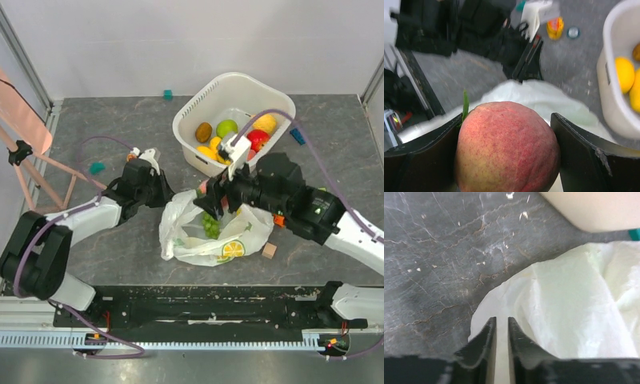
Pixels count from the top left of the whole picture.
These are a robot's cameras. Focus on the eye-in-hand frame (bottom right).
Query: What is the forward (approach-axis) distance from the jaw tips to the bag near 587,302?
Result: 0.010 meters
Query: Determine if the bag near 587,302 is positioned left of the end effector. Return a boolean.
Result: false
